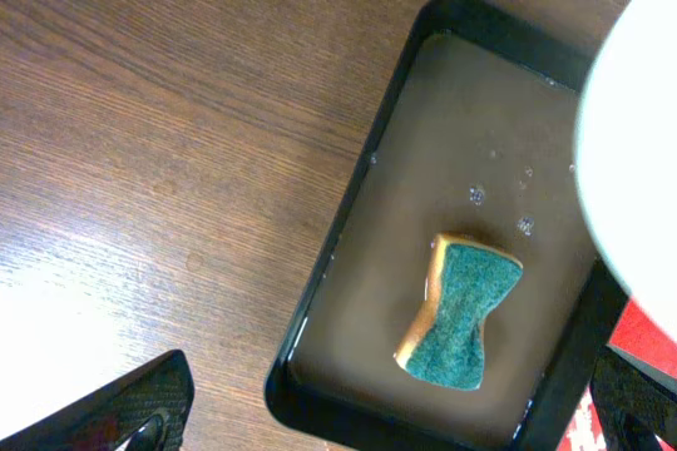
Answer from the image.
1. To drag the sponge toward the centre of the photo, which way should it be pulled, left or right?
Left.
2. Which way should the wrist camera pan, right or left, to bring the sponge to the middle of the image?
Right.
